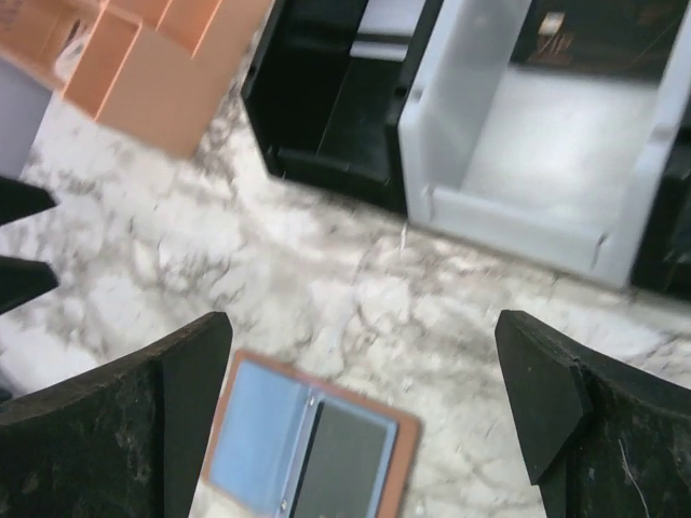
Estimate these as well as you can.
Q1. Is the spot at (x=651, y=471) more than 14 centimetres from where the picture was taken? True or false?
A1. False

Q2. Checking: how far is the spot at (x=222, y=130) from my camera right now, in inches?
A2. 16.9 inches

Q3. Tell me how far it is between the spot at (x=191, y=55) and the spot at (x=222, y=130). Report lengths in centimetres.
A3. 6.4 centimetres

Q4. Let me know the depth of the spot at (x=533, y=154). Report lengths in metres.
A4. 0.273 metres

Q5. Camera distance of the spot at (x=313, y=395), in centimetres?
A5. 32.1 centimetres

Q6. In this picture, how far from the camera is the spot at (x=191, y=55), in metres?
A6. 0.398 metres

